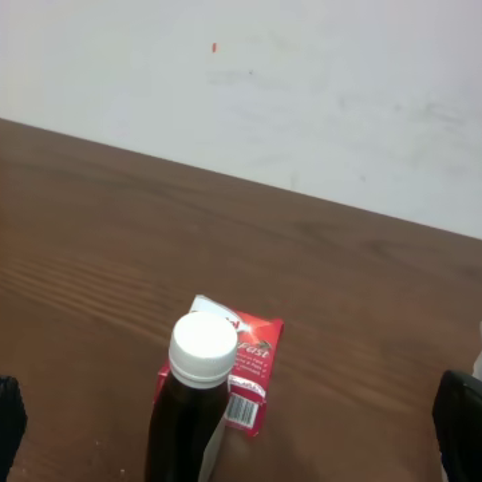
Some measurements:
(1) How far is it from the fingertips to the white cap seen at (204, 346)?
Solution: 3.7 inches
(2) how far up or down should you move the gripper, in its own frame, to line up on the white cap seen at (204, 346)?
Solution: down 2.0 inches
